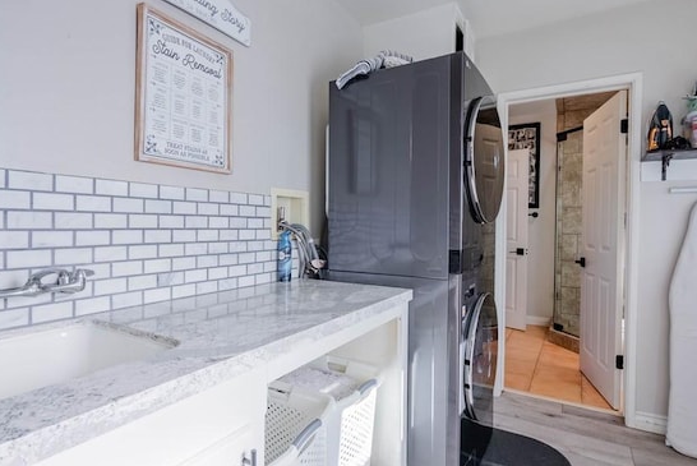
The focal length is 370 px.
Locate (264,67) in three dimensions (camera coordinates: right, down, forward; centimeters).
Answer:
(-37, -74, 169)

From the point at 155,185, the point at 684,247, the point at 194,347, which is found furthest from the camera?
the point at 684,247

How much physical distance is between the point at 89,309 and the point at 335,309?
68cm

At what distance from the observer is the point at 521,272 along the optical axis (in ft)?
14.2

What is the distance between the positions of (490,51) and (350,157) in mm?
1617

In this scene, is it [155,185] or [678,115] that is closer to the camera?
[155,185]

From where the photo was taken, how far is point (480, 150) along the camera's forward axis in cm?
156

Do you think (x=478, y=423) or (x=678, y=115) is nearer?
(x=478, y=423)

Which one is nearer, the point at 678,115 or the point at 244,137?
the point at 244,137

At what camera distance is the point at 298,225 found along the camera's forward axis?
1.81 meters

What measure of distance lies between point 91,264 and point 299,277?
0.92 m

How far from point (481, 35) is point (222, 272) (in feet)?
7.78

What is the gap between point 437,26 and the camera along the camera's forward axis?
2173 millimetres

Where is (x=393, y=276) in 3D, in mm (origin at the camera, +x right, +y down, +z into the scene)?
(198, 187, 1617)

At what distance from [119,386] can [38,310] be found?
1.80 ft

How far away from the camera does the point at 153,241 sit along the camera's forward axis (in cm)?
124

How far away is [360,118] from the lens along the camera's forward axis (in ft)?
5.60

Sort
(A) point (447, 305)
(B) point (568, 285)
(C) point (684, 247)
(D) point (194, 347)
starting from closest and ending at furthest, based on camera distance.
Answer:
1. (D) point (194, 347)
2. (A) point (447, 305)
3. (C) point (684, 247)
4. (B) point (568, 285)

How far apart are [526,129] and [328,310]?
4.21 meters

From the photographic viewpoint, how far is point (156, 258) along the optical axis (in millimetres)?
1241

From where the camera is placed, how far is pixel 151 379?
2.09 feet

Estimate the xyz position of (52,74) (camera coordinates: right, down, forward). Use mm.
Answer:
(-786, -422, 1020)

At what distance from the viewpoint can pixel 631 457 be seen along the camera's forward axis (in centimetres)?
192
